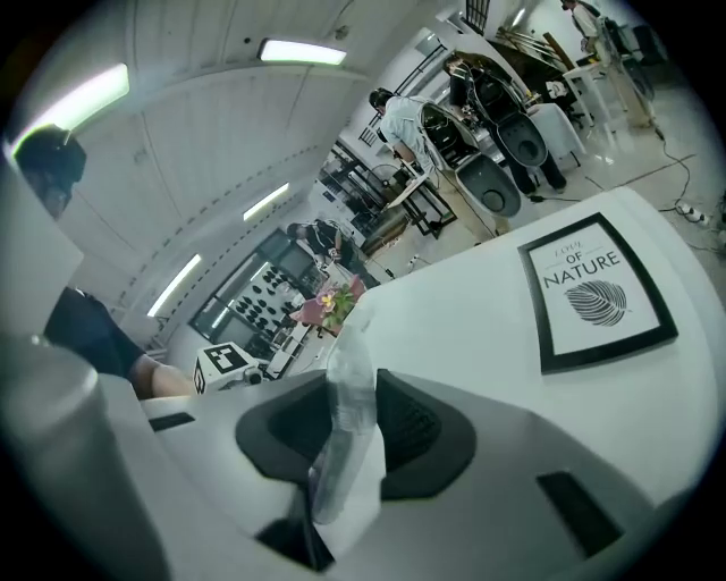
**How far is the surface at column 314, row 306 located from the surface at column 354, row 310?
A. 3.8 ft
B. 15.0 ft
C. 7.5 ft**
A

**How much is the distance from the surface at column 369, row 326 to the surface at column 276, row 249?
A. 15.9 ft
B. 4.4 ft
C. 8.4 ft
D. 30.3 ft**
A

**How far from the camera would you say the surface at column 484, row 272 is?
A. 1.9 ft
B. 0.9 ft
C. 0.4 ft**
B

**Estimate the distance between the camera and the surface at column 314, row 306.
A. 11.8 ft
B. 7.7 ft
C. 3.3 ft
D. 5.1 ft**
D

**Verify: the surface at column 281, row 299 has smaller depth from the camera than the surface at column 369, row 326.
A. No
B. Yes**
A

